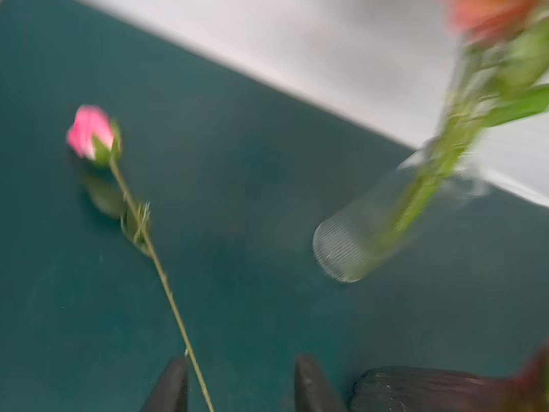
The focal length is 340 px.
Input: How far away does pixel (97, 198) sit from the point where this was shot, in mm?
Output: About 374 mm
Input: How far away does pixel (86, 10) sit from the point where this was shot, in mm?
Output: About 502 mm
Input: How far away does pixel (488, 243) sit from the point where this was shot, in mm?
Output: About 639 mm
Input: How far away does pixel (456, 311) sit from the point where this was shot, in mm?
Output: About 532 mm
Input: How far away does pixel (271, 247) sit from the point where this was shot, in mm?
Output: About 448 mm
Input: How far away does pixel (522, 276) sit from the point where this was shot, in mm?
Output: About 635 mm
